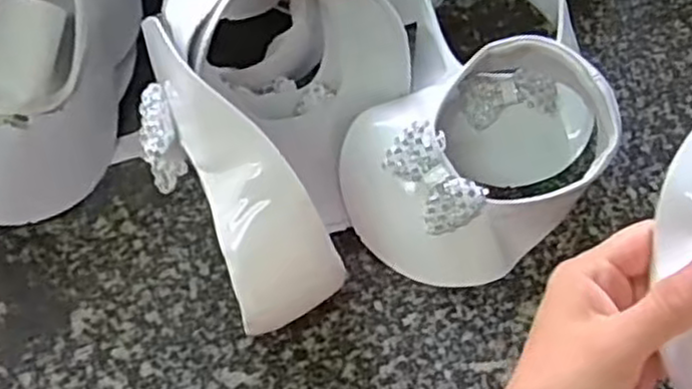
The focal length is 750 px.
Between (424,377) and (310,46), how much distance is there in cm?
19.6

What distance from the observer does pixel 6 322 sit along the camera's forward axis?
0.417m

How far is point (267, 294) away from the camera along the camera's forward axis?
34.5cm

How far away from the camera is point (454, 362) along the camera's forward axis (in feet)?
1.241

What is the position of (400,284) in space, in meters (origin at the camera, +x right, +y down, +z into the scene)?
(0.030, 0.048, 0.402)

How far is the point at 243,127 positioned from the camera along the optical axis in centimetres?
33.3

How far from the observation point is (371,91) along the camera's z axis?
1.387 feet

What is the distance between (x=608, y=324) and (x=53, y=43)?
30.9cm

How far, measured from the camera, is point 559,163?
0.418 m

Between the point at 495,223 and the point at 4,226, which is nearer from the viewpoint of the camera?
the point at 495,223

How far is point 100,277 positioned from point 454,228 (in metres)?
0.188

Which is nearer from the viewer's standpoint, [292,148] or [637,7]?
[292,148]

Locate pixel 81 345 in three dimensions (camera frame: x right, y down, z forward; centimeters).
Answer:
(-12.8, 7.4, 40.6)

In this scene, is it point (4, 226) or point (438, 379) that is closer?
point (438, 379)

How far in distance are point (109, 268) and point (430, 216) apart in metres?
0.173

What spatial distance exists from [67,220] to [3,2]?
0.383ft

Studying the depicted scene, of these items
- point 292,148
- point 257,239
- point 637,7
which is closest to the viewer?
point 257,239

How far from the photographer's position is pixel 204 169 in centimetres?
34.7

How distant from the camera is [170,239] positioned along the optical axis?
1.408ft

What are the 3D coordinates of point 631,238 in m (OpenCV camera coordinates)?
(0.114, 0.018, 0.287)

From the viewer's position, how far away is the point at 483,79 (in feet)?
1.357

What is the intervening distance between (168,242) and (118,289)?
0.111ft

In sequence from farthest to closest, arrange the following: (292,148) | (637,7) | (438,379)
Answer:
(637,7)
(292,148)
(438,379)
